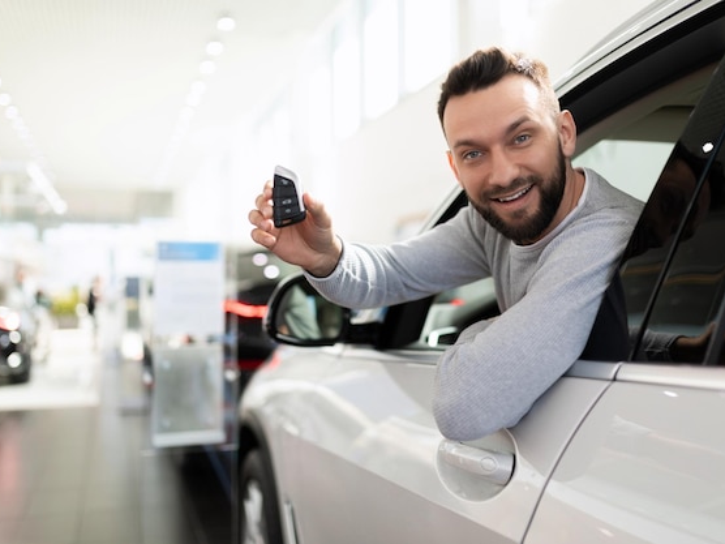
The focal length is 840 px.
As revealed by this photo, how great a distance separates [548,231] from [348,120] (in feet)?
36.6

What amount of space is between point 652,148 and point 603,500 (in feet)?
3.44

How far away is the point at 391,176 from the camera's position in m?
10.1

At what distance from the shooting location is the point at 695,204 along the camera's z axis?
1.03 meters

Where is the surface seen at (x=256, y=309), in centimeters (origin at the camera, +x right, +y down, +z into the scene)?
(-79, 28, 621)

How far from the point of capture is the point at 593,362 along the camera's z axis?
3.75ft

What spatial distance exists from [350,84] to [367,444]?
11201 mm

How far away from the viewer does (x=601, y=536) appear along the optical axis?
911mm

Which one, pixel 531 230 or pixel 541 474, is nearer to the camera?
pixel 541 474

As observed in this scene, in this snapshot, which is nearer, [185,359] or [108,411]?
[185,359]

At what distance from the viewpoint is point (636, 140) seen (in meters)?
1.78

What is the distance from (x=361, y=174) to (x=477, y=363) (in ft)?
33.5

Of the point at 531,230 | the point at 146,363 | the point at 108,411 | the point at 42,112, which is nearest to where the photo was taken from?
the point at 531,230

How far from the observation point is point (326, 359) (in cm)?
219

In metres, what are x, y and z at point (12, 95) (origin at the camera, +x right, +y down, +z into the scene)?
(-5.72, -2.87, 13.72)

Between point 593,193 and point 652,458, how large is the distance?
1.70 ft

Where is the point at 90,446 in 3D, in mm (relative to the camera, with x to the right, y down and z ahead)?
(-2184, 1404, 6748)

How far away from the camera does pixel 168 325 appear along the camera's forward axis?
5.55 m

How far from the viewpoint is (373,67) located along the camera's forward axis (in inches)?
444

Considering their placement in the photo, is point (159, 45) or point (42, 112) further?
point (42, 112)

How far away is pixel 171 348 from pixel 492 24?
4.01m

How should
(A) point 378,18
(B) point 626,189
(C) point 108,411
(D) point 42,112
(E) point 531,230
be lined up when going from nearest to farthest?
(E) point 531,230 < (B) point 626,189 < (C) point 108,411 < (A) point 378,18 < (D) point 42,112

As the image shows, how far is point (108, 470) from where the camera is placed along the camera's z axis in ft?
18.9
